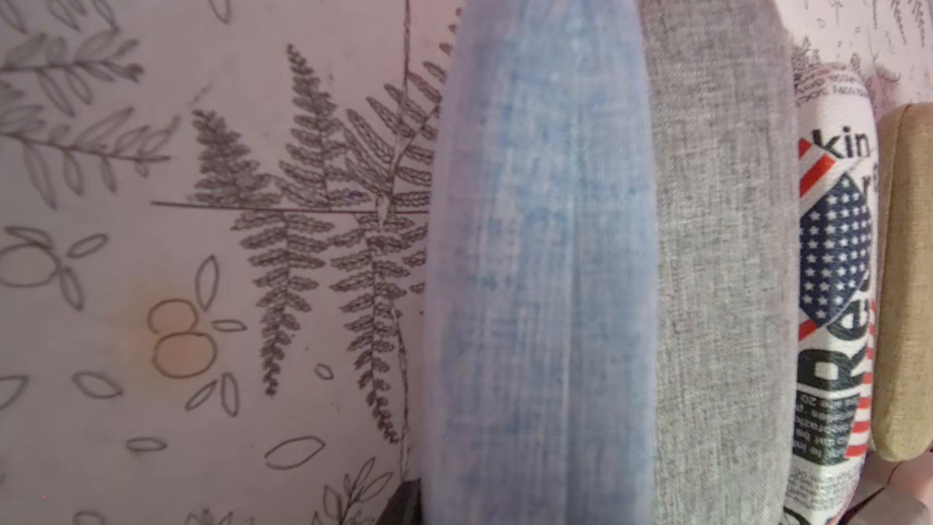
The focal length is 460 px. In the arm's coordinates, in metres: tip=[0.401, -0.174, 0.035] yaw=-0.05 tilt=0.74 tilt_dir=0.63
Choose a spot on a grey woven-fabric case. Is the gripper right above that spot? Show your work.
Grey woven-fabric case: pixel (718, 278)
Going straight down, the gripper lands at: (472, 454)
Offset right in the picture ≈ 0.049 m
Offset up in the picture ≈ 0.041 m
Picture right, in the arm's axes = (cos(yaw), sin(yaw)) = (cos(-0.05), sin(-0.05)) = (0.999, -0.050)
Picture up, in the arm's axes = (-sin(yaw), cos(yaw)) = (0.050, 0.999)
Move = offset right × picture right + offset up × picture up = 0.049 × (0.999, -0.050) + 0.041 × (0.050, 0.999) = (0.051, 0.039) m
New position = tip + move = (0.401, -0.174) + (0.051, 0.039) = (0.452, -0.135) m
Distance to move = √(0.051² + 0.039²) = 0.064 m
Lined up (within 0.02 m)? 0.064 ≥ 0.02, so no
